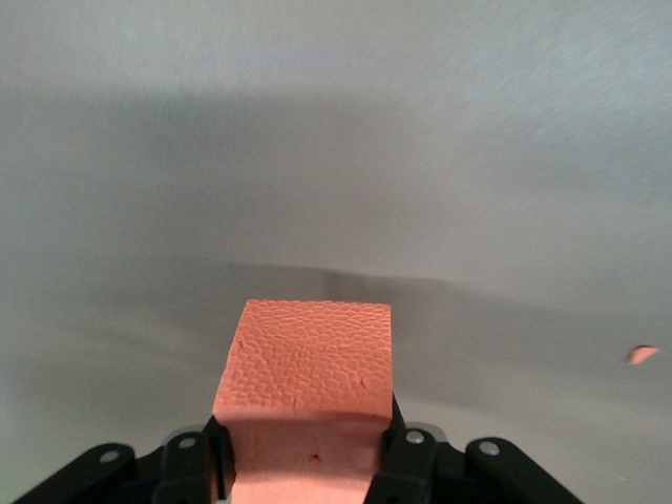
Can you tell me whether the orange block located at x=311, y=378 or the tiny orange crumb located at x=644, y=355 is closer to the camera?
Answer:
the orange block
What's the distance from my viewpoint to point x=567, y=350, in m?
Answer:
0.216 m
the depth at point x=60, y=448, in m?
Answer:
0.298 m
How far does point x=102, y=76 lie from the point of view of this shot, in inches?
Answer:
7.9 in
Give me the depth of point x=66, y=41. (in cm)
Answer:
19.7 cm
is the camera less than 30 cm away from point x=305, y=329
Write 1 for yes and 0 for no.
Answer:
1
